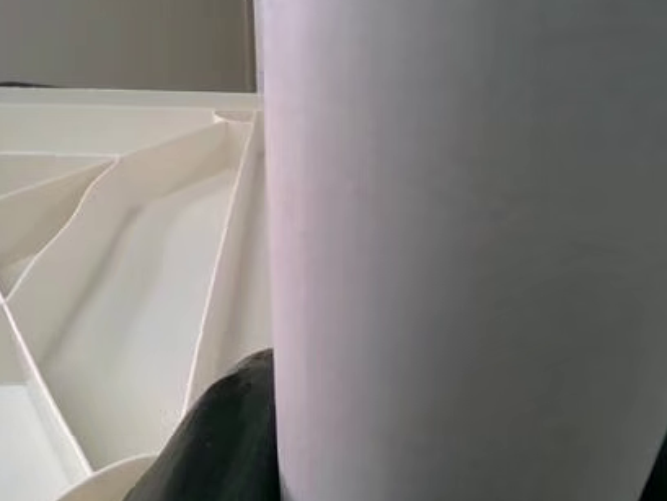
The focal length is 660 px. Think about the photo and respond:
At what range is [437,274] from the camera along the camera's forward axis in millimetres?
48

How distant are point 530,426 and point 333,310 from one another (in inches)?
0.70

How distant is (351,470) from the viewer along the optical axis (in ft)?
0.174

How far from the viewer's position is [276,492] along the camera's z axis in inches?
2.41

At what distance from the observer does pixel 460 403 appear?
49 millimetres

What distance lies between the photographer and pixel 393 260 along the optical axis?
0.049 m

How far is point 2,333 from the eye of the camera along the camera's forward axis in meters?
0.241

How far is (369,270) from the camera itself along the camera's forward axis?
0.050 meters

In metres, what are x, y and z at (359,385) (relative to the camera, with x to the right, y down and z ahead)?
(0.002, 0.011, 0.051)

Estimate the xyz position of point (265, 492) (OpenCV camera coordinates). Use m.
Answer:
(-0.006, 0.022, 0.059)

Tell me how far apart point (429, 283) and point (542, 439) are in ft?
0.051

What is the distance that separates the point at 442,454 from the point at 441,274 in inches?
0.56

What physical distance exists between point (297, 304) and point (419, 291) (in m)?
0.011

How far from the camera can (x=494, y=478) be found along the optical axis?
5.0 centimetres

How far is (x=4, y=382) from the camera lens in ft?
0.809

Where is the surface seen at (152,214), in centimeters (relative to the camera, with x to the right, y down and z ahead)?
(-10.7, -2.1, 39.6)

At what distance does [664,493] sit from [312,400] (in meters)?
0.034
